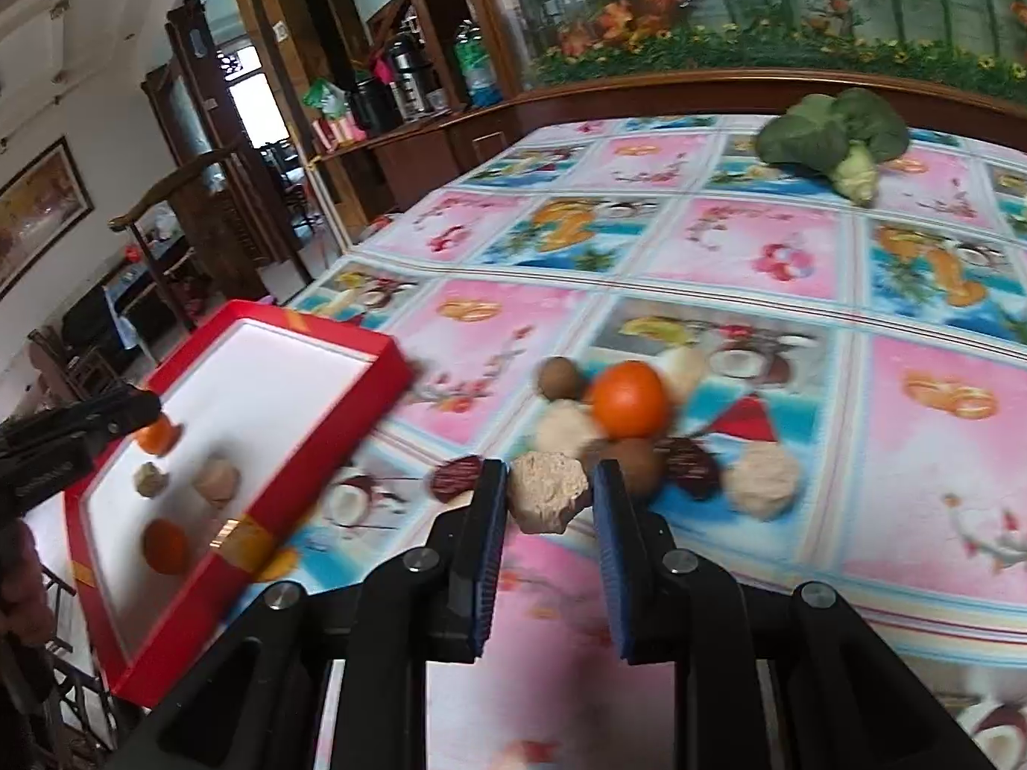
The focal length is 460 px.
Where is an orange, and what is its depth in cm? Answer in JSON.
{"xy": [632, 404], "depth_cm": 16.9}
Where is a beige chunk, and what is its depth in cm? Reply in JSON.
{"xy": [760, 481], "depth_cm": 13.9}
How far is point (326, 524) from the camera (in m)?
0.193
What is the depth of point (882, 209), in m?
0.276
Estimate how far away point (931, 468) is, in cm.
13.0
